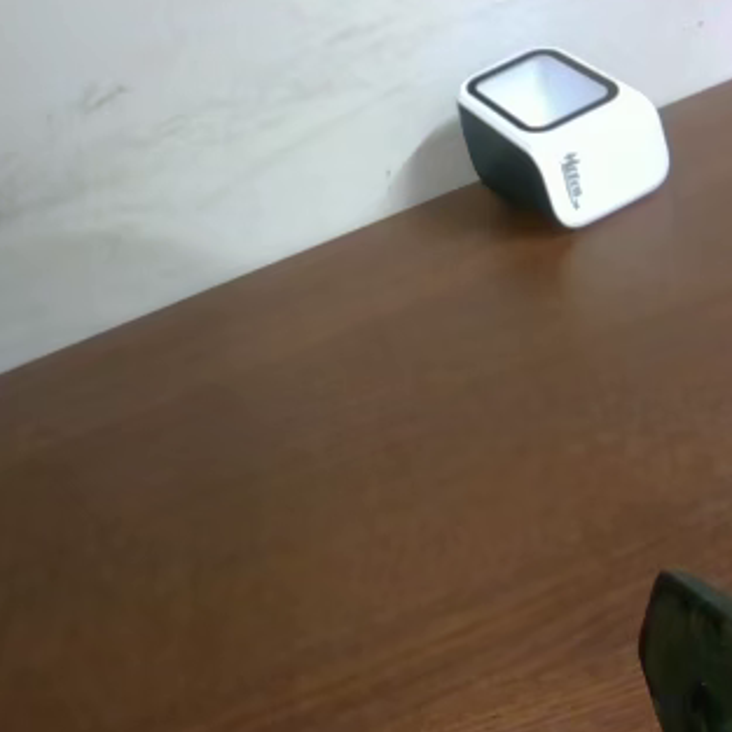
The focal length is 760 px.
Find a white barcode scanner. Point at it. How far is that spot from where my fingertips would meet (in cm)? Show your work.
Where the fingertips would meet: at (264, 619), depth ≈ 9.5 cm
White barcode scanner: at (564, 139), depth ≈ 47.5 cm
Ahead = object depth - fingertip depth = 47.5 - 9.5 = 38.0 cm
Right of the fingertips ≈ 18.5 cm
Down from the fingertips ≈ -16.7 cm
Distance = √(ahead² + right² + down²) = √(38.0² + 18.5² + (-16.7)²) = 45.4 cm
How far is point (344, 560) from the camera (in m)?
0.335
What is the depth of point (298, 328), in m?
0.529
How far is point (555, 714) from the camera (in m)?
0.246
